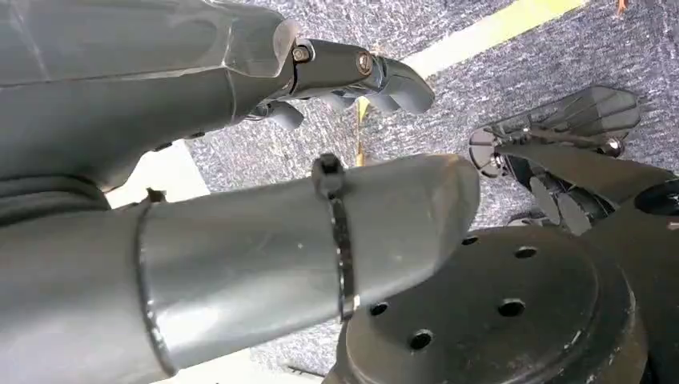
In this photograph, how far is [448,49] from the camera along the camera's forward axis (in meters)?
0.577

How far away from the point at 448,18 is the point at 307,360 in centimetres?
114.0

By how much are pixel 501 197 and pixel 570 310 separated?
577mm

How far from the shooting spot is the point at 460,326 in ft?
0.395

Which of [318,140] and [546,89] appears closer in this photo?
[546,89]

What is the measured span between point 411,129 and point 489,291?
0.570 metres

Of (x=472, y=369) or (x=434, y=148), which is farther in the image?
(x=434, y=148)

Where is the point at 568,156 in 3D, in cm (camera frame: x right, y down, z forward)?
(22.8, -3.8, 34.8)

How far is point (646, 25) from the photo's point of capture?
43.9 centimetres

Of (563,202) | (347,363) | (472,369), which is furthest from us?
(563,202)

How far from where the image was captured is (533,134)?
51.6 cm

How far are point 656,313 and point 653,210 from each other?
11.2cm

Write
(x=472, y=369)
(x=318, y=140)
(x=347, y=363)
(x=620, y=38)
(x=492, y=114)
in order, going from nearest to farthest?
(x=472, y=369), (x=347, y=363), (x=620, y=38), (x=492, y=114), (x=318, y=140)

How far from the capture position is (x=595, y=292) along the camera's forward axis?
11.2 centimetres

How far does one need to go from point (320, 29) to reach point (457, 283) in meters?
0.645

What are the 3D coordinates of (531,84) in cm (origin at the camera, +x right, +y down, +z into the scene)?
(29.1, -17.2, 53.3)

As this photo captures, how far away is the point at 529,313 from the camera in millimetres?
113

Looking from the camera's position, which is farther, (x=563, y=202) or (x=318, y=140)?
(x=318, y=140)

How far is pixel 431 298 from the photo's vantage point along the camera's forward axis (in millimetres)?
141

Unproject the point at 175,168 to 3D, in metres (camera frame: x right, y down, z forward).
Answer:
(-0.530, -0.080, 1.067)

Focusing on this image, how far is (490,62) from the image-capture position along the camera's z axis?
0.551m

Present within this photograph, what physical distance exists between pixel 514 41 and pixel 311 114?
42.0 cm

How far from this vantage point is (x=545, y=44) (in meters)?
0.503
